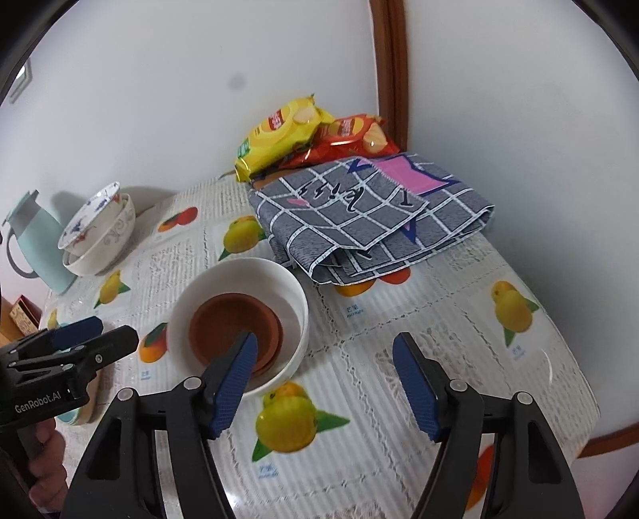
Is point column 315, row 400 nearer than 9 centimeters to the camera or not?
No
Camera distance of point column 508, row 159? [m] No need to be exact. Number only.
0.28
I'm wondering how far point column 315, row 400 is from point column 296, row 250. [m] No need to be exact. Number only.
0.13
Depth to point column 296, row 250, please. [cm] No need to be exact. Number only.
21
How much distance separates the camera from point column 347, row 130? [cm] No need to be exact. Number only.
36
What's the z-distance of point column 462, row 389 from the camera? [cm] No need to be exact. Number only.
7
